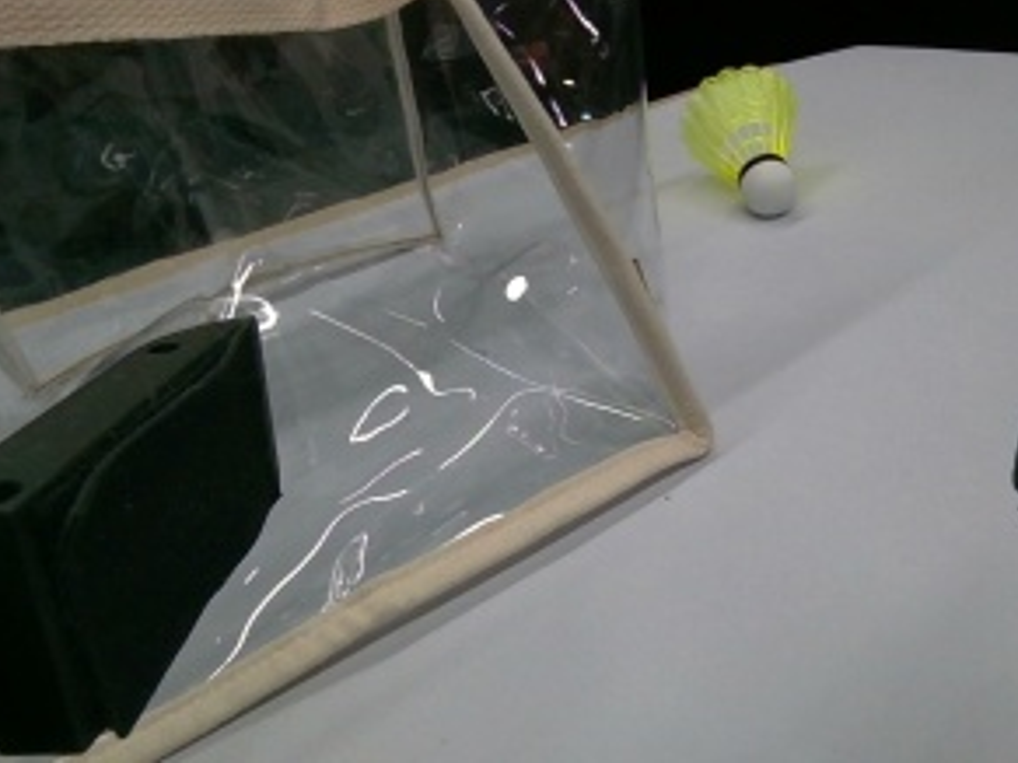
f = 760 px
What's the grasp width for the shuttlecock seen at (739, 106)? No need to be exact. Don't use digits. two inches
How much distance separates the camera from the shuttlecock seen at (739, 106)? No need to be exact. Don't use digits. fifteen inches
